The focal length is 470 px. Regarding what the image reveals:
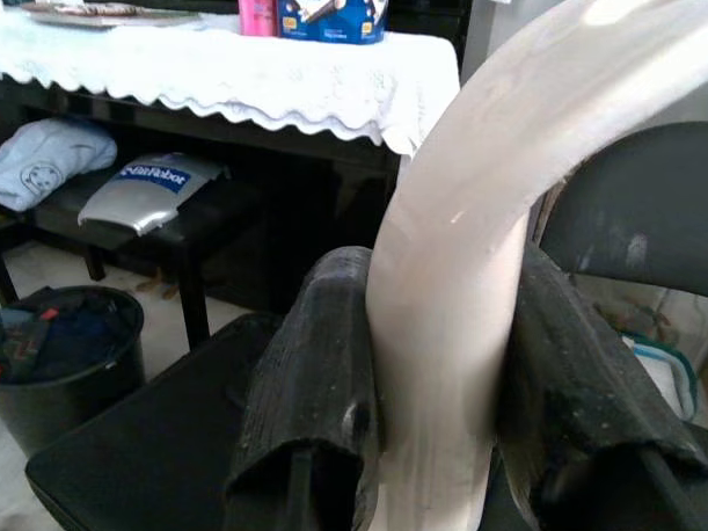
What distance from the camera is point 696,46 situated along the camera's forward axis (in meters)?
0.071

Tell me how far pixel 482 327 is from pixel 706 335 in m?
1.237

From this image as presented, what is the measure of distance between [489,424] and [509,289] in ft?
0.082

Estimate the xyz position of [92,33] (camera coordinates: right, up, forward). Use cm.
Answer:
(-42.5, 37.8, 76.1)

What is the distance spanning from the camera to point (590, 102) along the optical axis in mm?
76

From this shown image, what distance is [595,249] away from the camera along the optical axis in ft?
1.732

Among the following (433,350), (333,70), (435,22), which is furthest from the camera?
(435,22)

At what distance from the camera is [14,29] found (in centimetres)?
81.0

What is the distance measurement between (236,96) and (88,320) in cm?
51.1

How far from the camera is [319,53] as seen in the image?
0.627 meters

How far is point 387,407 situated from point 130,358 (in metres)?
0.910

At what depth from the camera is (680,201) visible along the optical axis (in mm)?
499

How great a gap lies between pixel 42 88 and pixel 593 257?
940mm

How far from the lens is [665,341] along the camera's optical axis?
1.068 metres

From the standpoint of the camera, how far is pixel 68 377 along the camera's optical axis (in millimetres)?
786

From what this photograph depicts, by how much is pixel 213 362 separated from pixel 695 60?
0.857m

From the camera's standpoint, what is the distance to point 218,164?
925 millimetres

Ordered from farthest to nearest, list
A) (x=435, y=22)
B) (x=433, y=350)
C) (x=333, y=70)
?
(x=435, y=22) → (x=333, y=70) → (x=433, y=350)

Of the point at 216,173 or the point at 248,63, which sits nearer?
the point at 248,63

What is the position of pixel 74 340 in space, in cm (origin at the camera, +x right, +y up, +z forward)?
(-49.7, -13.3, 83.9)

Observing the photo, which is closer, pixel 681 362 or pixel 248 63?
pixel 248 63

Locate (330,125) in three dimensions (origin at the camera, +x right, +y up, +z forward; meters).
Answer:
(-0.031, 0.192, 0.641)

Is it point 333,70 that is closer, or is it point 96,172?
point 333,70
